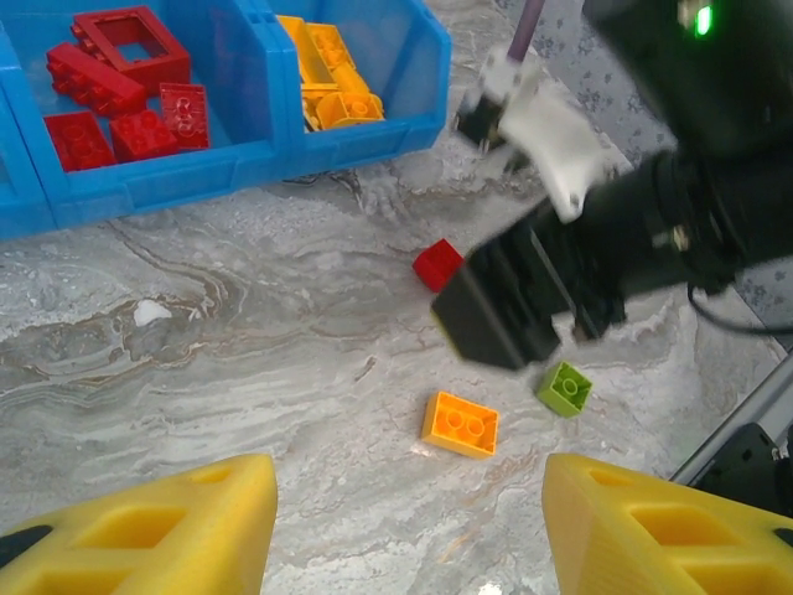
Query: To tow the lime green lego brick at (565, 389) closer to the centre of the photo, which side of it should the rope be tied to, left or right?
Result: Left
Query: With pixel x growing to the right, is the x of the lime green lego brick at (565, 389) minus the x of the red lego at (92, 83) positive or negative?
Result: Positive
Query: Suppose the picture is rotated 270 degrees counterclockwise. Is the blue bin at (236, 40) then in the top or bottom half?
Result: Top
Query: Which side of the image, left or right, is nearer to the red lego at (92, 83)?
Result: Left
